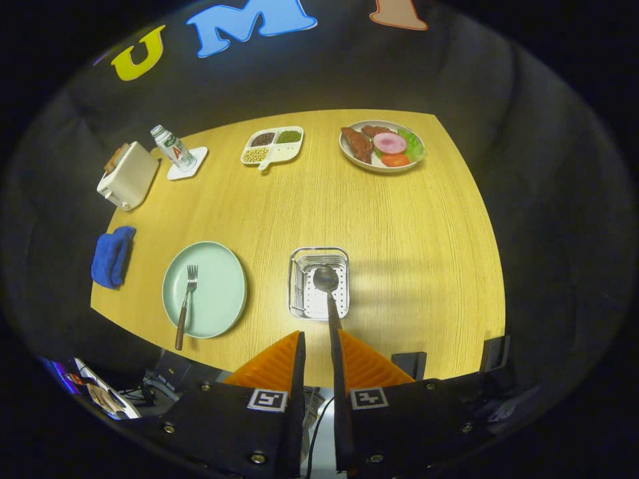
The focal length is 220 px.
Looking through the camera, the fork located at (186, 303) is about 13.7 inches away.
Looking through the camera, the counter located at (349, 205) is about 16.4 inches away.
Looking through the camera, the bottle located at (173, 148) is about 18.2 inches away.
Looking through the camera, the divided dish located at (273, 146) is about 20.4 inches away.
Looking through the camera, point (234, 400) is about 2.2 inches away.
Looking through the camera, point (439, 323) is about 11.4 inches away.
